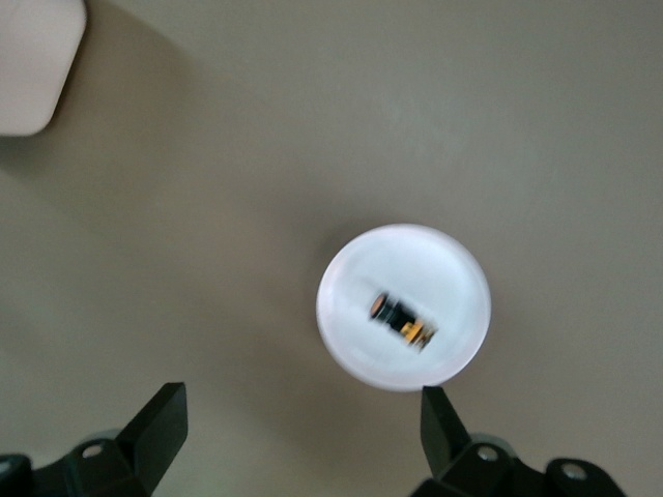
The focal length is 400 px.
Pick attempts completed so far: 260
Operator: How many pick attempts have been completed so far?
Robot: 260 pick attempts have been completed so far.
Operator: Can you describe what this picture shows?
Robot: A small dark cylindrical part with a gold-coloured section sits on a round white dish on a plain greyish surface, with two black gripper fingers at the bottom and part of a white object in the top left corner.
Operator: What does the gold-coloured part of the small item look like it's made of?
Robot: It looks like metal, possibly brass.
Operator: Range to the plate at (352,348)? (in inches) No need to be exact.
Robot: 18 in or so.
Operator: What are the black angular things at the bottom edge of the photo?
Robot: They are the fingers of a gripper.
